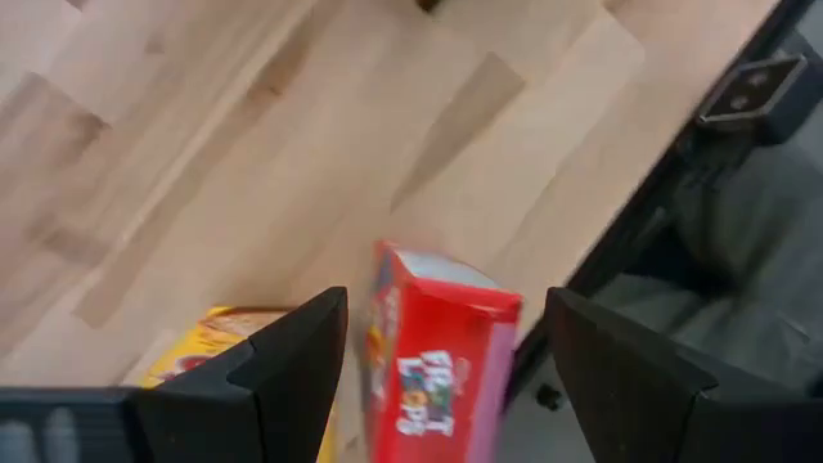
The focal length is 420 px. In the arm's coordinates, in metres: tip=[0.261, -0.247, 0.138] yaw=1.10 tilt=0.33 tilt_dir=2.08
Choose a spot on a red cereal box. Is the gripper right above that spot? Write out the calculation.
Red cereal box: pixel (437, 354)
Where the gripper would land: (429, 286)
Offset right in the picture ≈ 0.002 m
Offset up in the picture ≈ -0.022 m
Picture right, in the arm's axes = (cos(yaw), sin(yaw)) = (cos(1.10), sin(1.10)) = (0.454, 0.891)
Picture up, in the arm's axes = (-sin(yaw), cos(yaw)) = (-0.891, 0.454)
Move = offset right * picture right + offset up * picture up = 0.002 * (0.454, 0.891) + (-0.022) * (-0.891, 0.454) = (0.021, -0.008) m
Goal = tip + move = (0.261, -0.247) + (0.021, -0.008) = (0.282, -0.255) m
Length of the move = sqrt(0.021^2 + (-0.008)^2) = 0.022 m
Lined up (within 0.02 m)? 0.022 >= 0.02, so no
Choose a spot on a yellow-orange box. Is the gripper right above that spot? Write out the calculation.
Yellow-orange box: pixel (211, 341)
Where the gripper would land: (429, 286)
Offset right in the picture ≈ -0.087 m
Offset up in the picture ≈ -0.035 m
Picture right, in the arm's axes = (cos(yaw), sin(yaw)) = (cos(1.10), sin(1.10)) = (0.454, 0.891)
Picture up, in the arm's axes = (-sin(yaw), cos(yaw)) = (-0.891, 0.454)
Move = offset right * picture right + offset up * picture up = -0.087 * (0.454, 0.891) + (-0.035) * (-0.891, 0.454) = (-0.008, -0.093) m
Goal = tip + move = (0.261, -0.247) + (-0.008, -0.093) = (0.253, -0.340) m
Length of the move = sqrt((-0.008)^2 + (-0.093)^2) = 0.093 m
Lined up (within 0.02 m)? 0.093 >= 0.02, so no
